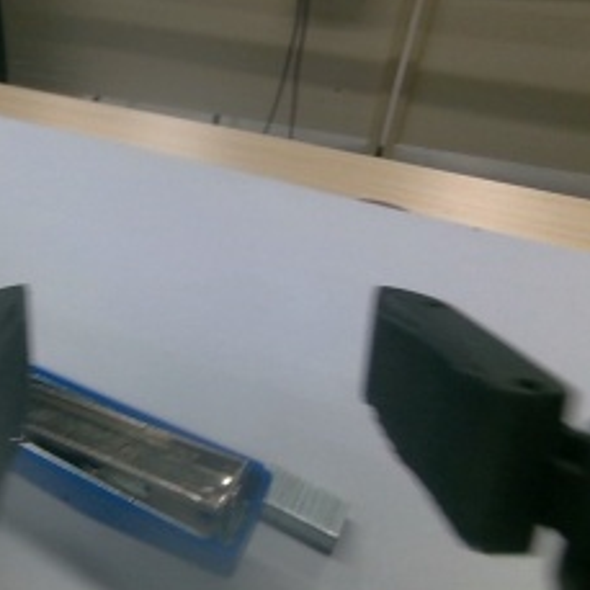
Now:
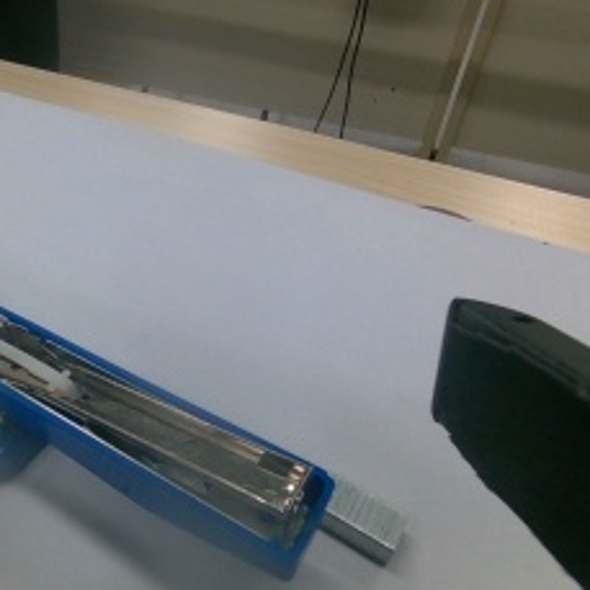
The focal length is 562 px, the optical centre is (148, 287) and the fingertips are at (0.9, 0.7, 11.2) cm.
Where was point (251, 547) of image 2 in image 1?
[189, 546]
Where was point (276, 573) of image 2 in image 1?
[217, 570]
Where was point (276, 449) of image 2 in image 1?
[215, 446]
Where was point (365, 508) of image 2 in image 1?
[308, 497]
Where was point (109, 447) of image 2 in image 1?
[45, 456]
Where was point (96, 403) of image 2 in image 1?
[33, 412]
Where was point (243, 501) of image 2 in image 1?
[178, 500]
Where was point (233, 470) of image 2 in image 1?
[169, 469]
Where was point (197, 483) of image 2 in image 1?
[135, 485]
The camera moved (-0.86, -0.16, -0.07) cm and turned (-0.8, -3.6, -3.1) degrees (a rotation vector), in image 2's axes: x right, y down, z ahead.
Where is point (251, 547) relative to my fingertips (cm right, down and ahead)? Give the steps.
Same point in image 1: (189, 546)
Lens distortion: small
Without the rotation = (189, 546) rotated by (0.8, 3.6, 3.1) degrees = (210, 541)
Shift in x = 210 - 251 = -41 px
Pixels from centre = 210 - 148 = 62 px
Depth = (focal length * move right - pixels from centre * move ahead) / shift = (562 * (-0.86) - 62 * (-0.07)) / (-41) = (-483.32 - (-4.34)) / (-41) = -478.98 / (-41) = 11.7 cm
Right of the camera = (x - centre x) * depth / focal length = (251 - 148) * 11.7 / 562 = 2.1 cm
Down from the camera = (y - centre y) * depth / focal length = (547 - 287) * 11.7 / 562 = 5.4 cm
From the fingertips = (right, down, depth) - fingertips = (2.1, 5.4, 11.7) - (0.9, 0.7, 11.2) = (1.2, 4.7, 0.5) cm
If I closed now, would that point be between the fingertips? no
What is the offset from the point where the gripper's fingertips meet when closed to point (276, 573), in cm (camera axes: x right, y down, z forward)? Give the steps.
Same point in image 1: (217, 570)
Lens distortion: small
Without the rotation = (217, 570) rotated by (0.8, 3.6, 3.1) degrees = (237, 567)
Shift in x = 237 - 276 = -39 px
Pixels from centre = 237 - 148 = 89 px
Depth = (focal length * move right - pixels from centre * move ahead) / shift = (562 * (-0.86) - 89 * (-0.07)) / (-39) = (-483.32 - (-6.23)) / (-39) = -477.09 / (-39) = 12.2 cm
Right of the camera = (x - centre x) * depth / focal length = (276 - 148) * 12.2 / 562 = 2.8 cm
Down from the camera = (y - centre y) * depth / focal length = (573 - 287) * 12.2 / 562 = 6.2 cm
From the fingertips = (right, down, depth) - fingertips = (2.8, 6.2, 12.2) - (0.9, 0.7, 11.2) = (1.9, 5.5, 1.0) cm
If I closed now, would that point be between the fingertips? no
